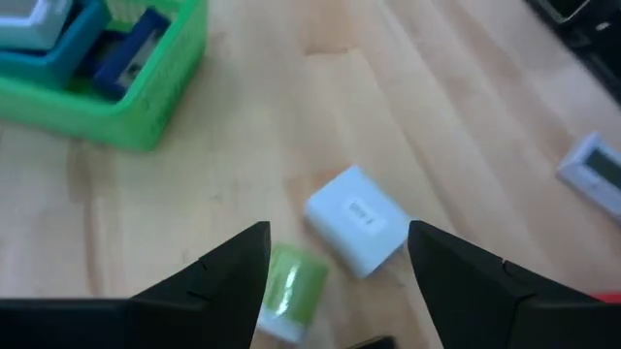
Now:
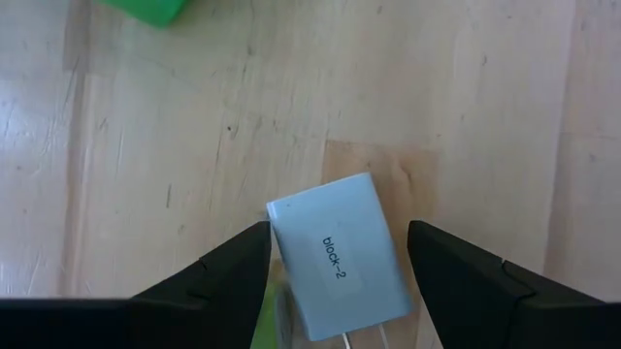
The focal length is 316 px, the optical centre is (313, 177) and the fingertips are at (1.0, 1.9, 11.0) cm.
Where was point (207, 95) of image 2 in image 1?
[192, 183]
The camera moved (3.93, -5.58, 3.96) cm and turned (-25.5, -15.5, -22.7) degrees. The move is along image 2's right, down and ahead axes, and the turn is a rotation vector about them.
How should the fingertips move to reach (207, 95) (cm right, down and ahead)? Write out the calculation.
Same point in image 1: (192, 183)
Lens distortion: small
With the camera's turn undone = (192, 183) rotated by (25.5, 15.5, 22.7) degrees = (310, 6)
Parallax in x = 310 - 207 = 103 px
Pixels from centre = 310 - 313 = -3 px
Depth = (focal length * move right - pixels from centre * move ahead) / parallax = (316 * 3.93 - (-3) * 3.96) / 103 = (1241.88 - (-11.88)) / 103 = 1253.76 / 103 = 12.2 cm
Right of the camera = (x - centre x) * depth / focal length = (207 - 313) * 12.2 / 316 = -4.1 cm
Down from the camera = (y - centre y) * depth / focal length = (95 - 177) * 12.2 / 316 = -3.2 cm
From the fingertips = (right, down, depth) - fingertips = (-4.1, -3.2, 12.2) - (1.0, 1.9, 11.0) = (-5.1, -5.1, 1.2) cm
Is that point where the fingertips would close? no
